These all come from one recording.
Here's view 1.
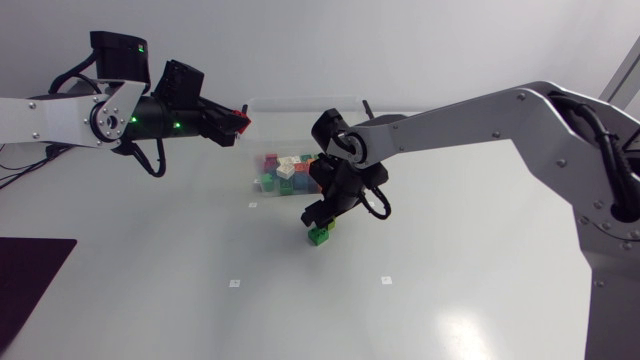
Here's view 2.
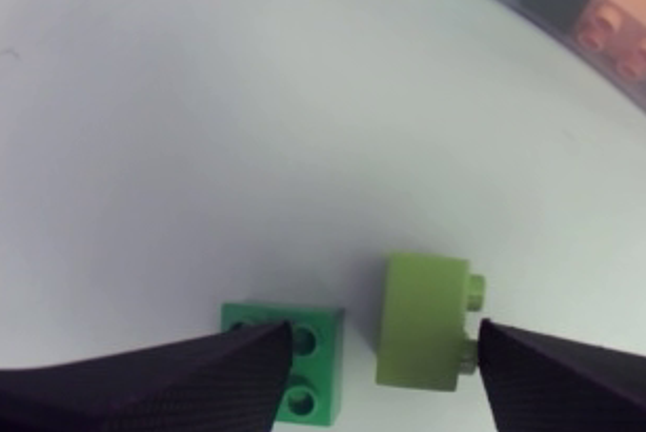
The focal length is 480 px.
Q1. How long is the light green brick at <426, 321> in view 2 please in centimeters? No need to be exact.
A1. 3cm

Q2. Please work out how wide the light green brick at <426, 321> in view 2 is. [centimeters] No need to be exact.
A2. 2cm

